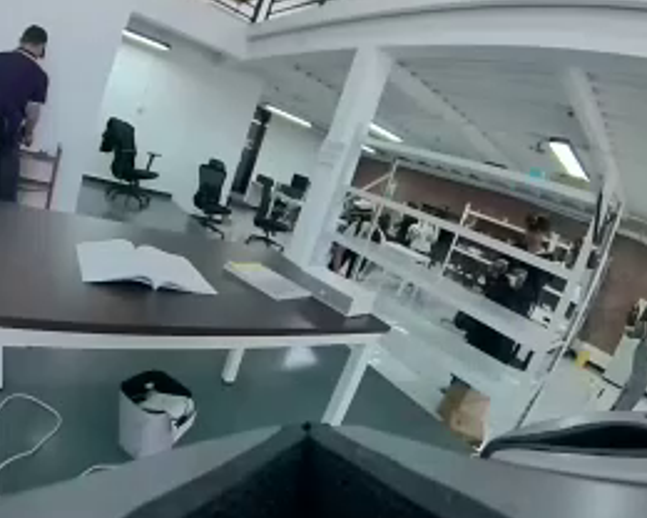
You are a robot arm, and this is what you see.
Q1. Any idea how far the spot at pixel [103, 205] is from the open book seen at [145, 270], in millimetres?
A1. 4301 millimetres

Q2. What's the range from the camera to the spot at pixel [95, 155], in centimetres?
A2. 510.8 centimetres

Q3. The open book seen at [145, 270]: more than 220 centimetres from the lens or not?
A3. nope

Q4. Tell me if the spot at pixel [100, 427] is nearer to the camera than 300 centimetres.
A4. yep

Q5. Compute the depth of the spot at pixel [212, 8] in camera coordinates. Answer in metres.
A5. 4.302 metres

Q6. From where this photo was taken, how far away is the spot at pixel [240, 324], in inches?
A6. 36.3 inches

